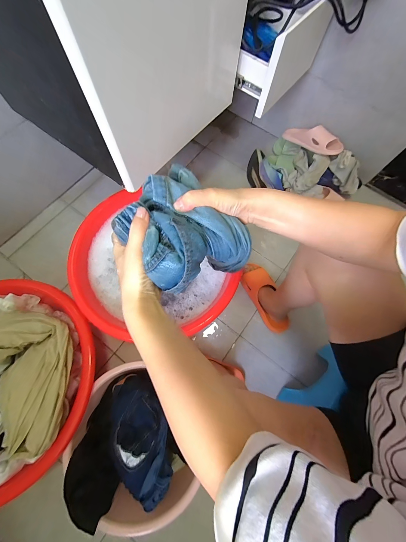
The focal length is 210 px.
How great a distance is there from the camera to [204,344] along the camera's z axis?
69.9 cm

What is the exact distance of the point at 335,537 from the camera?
121 mm

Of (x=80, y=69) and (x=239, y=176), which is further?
(x=239, y=176)

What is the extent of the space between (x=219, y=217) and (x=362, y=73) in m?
0.865

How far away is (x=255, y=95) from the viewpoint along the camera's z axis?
0.615 metres

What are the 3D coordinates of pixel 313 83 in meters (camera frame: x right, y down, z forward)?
(0.388, -0.654, 0.746)

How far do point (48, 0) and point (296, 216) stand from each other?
0.390 meters

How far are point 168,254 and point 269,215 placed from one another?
0.523ft

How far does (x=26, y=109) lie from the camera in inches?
21.49

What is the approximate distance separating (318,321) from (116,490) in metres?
0.715

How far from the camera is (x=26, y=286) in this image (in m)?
0.622

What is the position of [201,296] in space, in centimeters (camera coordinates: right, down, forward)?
(-0.6, 7.9, 66.6)

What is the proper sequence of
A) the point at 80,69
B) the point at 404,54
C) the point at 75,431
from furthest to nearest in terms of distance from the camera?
the point at 404,54 > the point at 75,431 > the point at 80,69

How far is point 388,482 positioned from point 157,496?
18.40 inches

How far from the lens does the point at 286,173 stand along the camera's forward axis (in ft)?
2.811

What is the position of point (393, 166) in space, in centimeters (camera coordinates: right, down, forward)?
(79.4, -43.7, 88.8)

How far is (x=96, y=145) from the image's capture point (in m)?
0.450

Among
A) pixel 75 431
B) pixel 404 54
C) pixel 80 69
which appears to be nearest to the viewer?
pixel 80 69

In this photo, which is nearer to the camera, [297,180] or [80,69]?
[80,69]

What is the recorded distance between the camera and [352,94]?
73.8 centimetres

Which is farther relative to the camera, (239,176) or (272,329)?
(239,176)

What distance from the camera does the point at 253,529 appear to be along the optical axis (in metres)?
0.150

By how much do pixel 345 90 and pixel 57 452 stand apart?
1.363 meters
